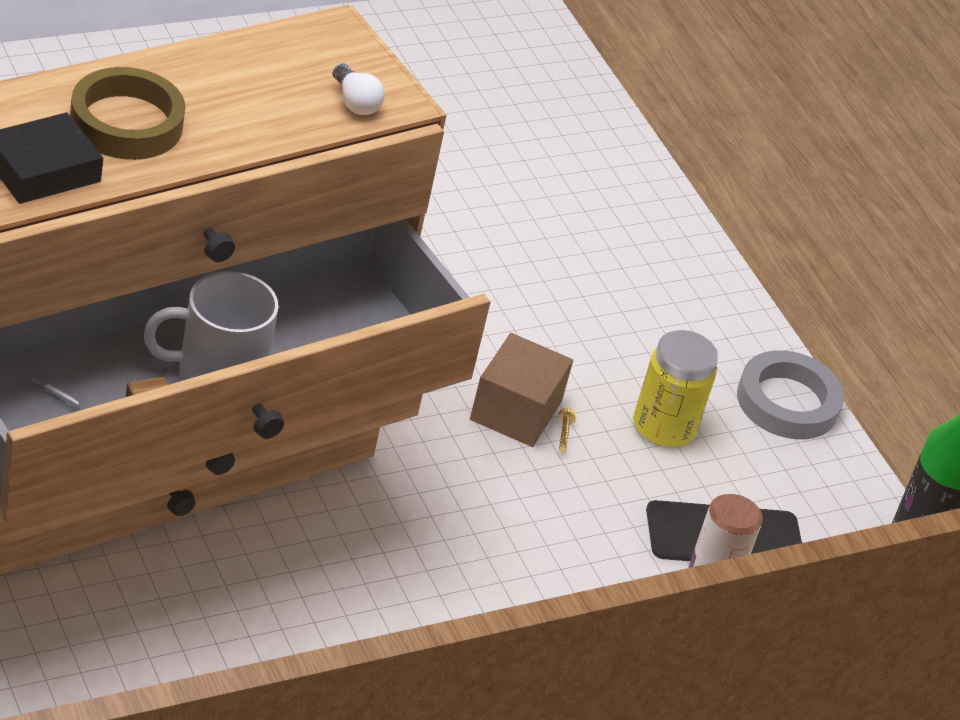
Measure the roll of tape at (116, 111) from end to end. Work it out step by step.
Real size ≈ 9.7 cm
Endpoints: (71, 105), (183, 120)
Apparent size = sqrt((183 - 71)^2 + (120 - 105)^2) = 113 px
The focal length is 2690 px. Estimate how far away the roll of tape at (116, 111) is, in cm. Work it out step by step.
Depth = focal length * real size / apparent size = 2690 * 9.7 / 113 = 230.9 cm
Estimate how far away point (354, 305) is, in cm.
256.7
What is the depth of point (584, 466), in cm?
279.1
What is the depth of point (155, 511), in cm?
259.9
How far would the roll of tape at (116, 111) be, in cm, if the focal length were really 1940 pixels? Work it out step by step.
Depth = focal length * real size / apparent size = 1940 * 9.7 / 113 = 166.5 cm
